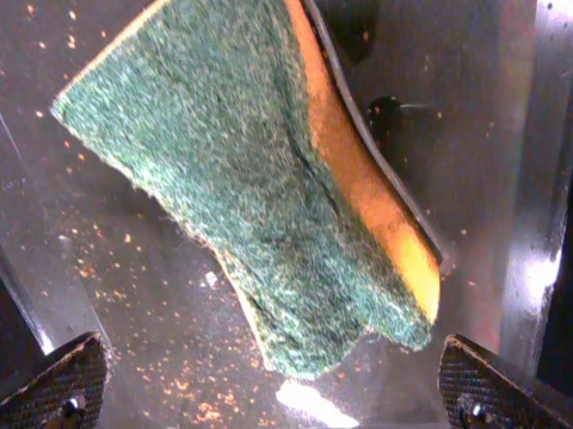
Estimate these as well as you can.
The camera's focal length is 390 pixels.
What's the camera depth reading for the spot at (356, 117)? I'd estimate 9.6 cm.
Calculate the distance from the spot at (567, 129) to the spot at (485, 23). Best guess: 3.4 cm.
Compared with the spot at (404, 73), is the spot at (136, 333) closer to the camera? nope
